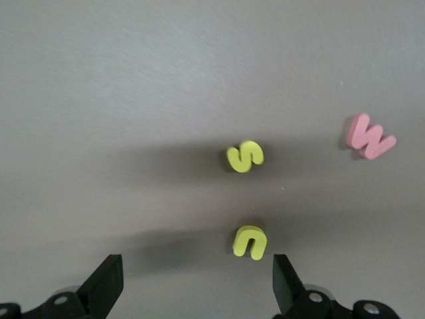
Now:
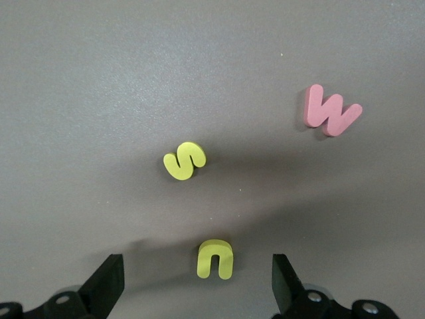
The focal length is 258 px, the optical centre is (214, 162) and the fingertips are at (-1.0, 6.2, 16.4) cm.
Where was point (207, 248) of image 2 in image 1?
[246, 231]
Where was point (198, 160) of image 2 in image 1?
[256, 158]
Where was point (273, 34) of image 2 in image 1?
[338, 65]
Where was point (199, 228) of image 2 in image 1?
[241, 214]
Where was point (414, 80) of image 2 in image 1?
out of view
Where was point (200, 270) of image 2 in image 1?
[237, 249]
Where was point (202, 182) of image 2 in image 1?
[253, 176]
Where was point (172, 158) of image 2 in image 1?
[236, 152]
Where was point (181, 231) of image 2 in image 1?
[225, 214]
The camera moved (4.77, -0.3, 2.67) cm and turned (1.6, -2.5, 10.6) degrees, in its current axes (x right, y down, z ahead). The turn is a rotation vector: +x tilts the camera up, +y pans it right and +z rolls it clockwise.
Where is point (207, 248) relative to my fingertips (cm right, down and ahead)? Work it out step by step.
Same point in image 1: (246, 231)
Lens distortion: small
Without the rotation = (246, 231) rotated by (-1.6, 2.5, -10.6) degrees = (271, 231)
Disparity in x = 271 − 207 = 64 px
Pixels from centre = 271 − 214 = 57 px
Depth = (focal length × move right − pixels from centre × move ahead) ÷ disparity = (258 × 4.77 − 57 × 2.67) ÷ 64 = (1230.66 − 152.19) ÷ 64 = 1078.47 ÷ 64 = 16.9 cm
Right of the camera = (x − centre x) × depth ÷ focal length = (207 − 214) × 16.9 ÷ 258 = -0.5 cm
Down from the camera = (y − centre y) × depth ÷ focal length = (248 − 162) × 16.9 ÷ 258 = 5.6 cm
From the fingertips = (right, down, depth) − fingertips = (-0.5, 5.6, 16.9) − (-1.0, 6.2, 16.4) = (0.5, -0.6, 0.5) cm
Is that point where the fingertips would close? maybe
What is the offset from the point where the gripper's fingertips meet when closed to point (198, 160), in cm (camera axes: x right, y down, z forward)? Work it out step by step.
Same point in image 1: (256, 158)
Lens distortion: small
Without the rotation = (256, 158) rotated by (-1.6, 2.5, -10.6) degrees = (267, 156)
Disparity in x = 267 − 198 = 69 px
Pixels from centre = 267 − 214 = 53 px
Depth = (focal length × move right − pixels from centre × move ahead) ÷ disparity = (258 × 4.77 − 53 × 2.67) ÷ 69 = (1230.66 − 141.51) ÷ 69 = 1089.15 ÷ 69 = 15.8 cm
Right of the camera = (x − centre x) × depth ÷ focal length = (198 − 214) × 15.8 ÷ 258 = -1.0 cm
Down from the camera = (y − centre y) × depth ÷ focal length = (160 − 162) × 15.8 ÷ 258 = -0.1 cm
From the fingertips = (right, down, depth) − fingertips = (-1.0, -0.1, 15.8) − (-1.0, 6.2, 16.4) = (0.0, -6.3, -0.6) cm
Is that point where the fingertips would close? no
